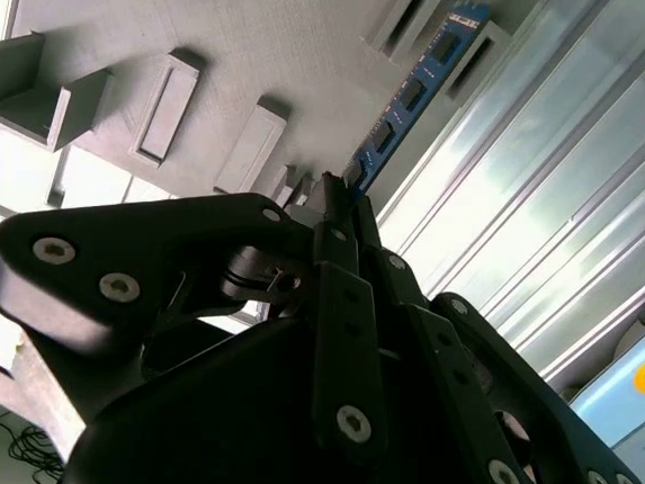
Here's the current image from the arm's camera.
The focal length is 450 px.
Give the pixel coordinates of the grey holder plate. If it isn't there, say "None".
(231, 39)
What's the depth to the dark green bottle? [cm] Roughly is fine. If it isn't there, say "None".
None
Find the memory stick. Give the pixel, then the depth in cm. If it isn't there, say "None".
(411, 84), 15 centimeters
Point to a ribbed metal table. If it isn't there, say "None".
(535, 196)
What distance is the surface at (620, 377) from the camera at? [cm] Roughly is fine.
That's 29 centimeters.
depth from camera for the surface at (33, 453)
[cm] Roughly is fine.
It's 156 centimeters away.
